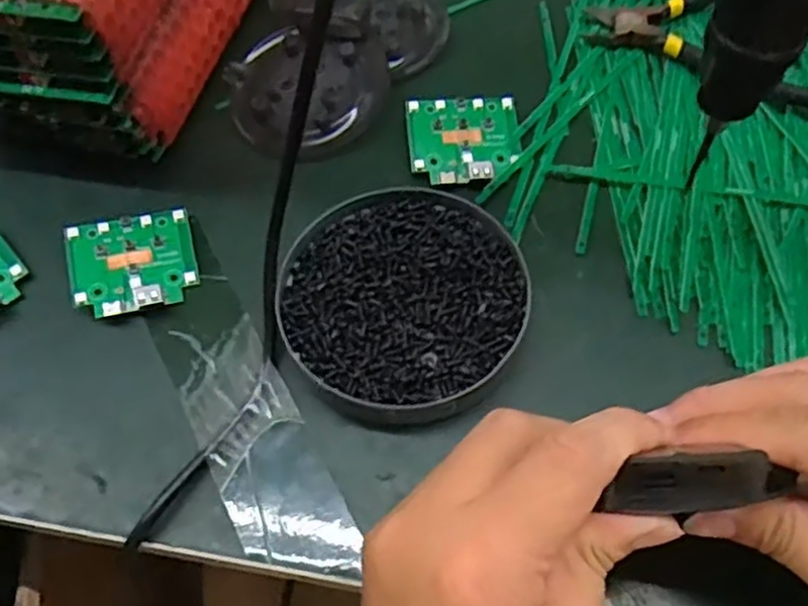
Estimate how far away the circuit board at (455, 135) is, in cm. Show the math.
Edges: (407, 140), (519, 140)
True size ≈ 5.9 cm
Size in pixels = 519 − 407 = 112 px
Focal length ≈ 730 px
Depth = focal length × true size / size in pixels = 730 × 5.9 / 112 = 38.5 cm
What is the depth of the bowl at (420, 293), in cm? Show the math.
Edges: (275, 305), (532, 305)
True size ≈ 11.9 cm
Size in pixels = 532 − 275 = 257 px
Depth = focal length × true size / size in pixels = 730 × 11.9 / 257 = 33.8 cm
